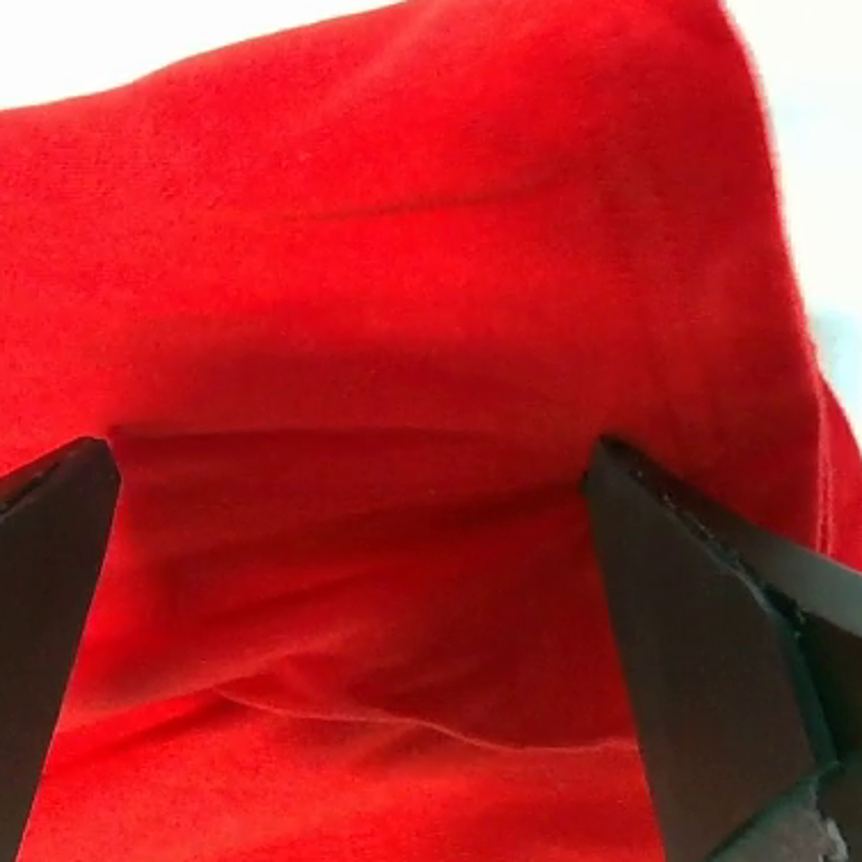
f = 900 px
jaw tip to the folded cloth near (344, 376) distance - 1.6cm
